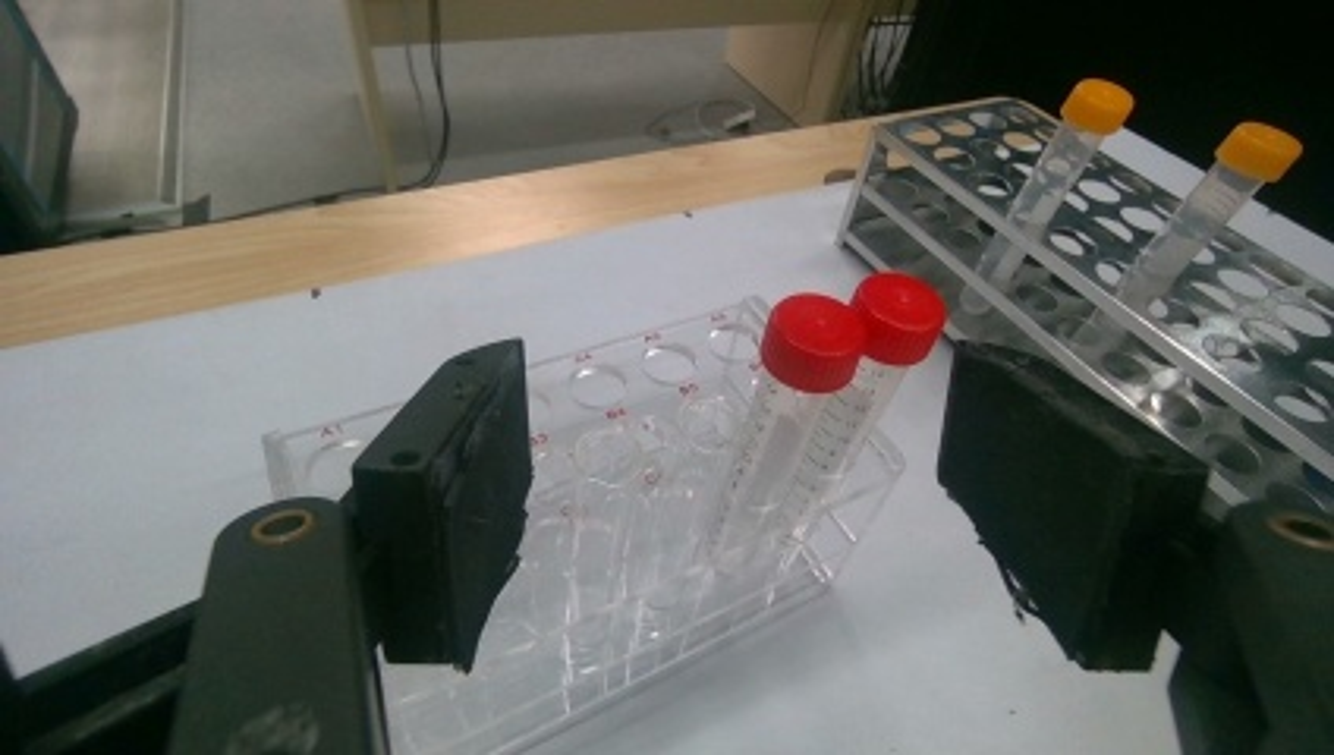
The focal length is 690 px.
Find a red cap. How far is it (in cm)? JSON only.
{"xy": [813, 344], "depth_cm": 13.9}
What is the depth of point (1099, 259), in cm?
27.1
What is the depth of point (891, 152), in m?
0.342
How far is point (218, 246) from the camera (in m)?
0.365
